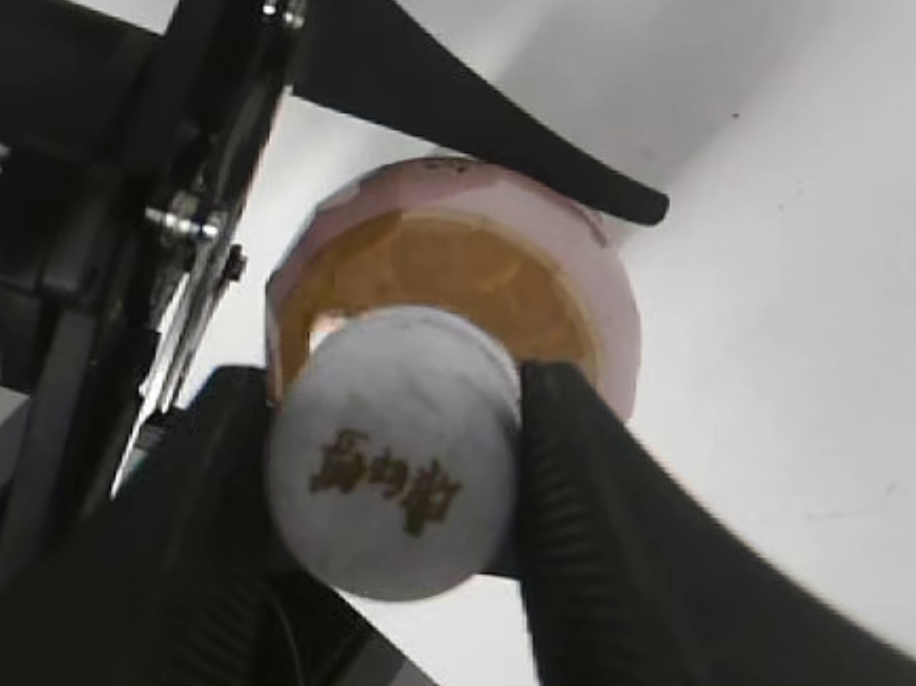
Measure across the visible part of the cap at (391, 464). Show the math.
Physical size ~ 3.2 cm
Opposite edges: (384, 602), (400, 306)
Size in the image = sqrt((400 - 384)**2 + (602 - 306)**2) = 296 px
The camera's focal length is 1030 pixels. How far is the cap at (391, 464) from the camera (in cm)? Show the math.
Depth = focal length * physical size / size in the image = 1030 * 3.2 / 296 = 11.1 cm
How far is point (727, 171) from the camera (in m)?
0.32
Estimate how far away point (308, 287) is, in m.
0.16
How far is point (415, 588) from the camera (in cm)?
11.1
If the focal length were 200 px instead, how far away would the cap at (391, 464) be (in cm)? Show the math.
Depth = focal length * physical size / size in the image = 200 * 3.2 / 296 = 2.2 cm
